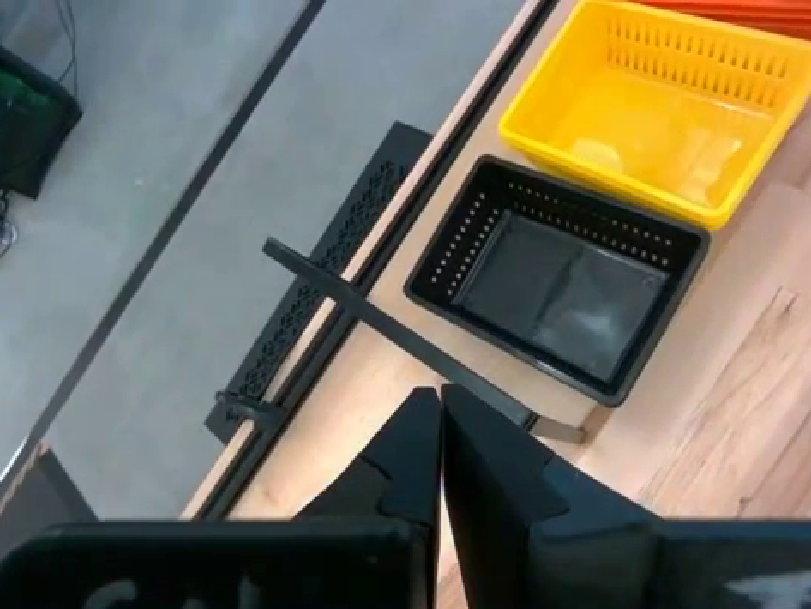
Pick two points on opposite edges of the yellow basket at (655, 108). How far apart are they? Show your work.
Physical size ≈ 15.5 cm
Edge pixels: (541, 58), (779, 141)
Apparent size = sqrt((779 - 541)^2 + (141 - 58)^2) = 252 px
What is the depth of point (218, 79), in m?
2.111
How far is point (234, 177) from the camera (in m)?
1.929
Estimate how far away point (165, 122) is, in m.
2.187
